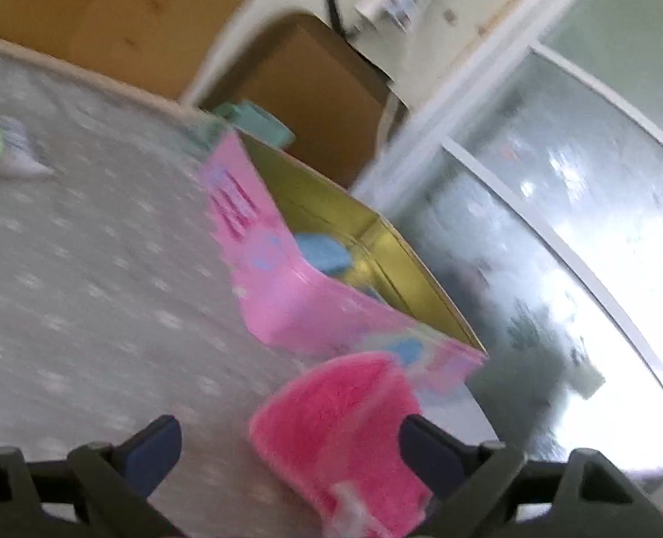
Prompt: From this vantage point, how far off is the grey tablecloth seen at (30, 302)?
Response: 17.9 centimeters

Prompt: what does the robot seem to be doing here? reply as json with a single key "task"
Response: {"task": "probably reaching for or handling the pink cloth by the open box"}

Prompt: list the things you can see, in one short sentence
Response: there's a pink cloth, an open pink box with a gold inside, a grey patterned surface, a brown chair-like shape, glass panes and two dark gripper fingers.

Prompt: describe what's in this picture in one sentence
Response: a tilted, slightly blurry view of two dark gripper fingers over a grey patterned surface, with a fuzzy pink cloth next to an open pink box with a gold inside, and a paned window or glass door on the right.

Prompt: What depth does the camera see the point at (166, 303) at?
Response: 25.9 centimeters

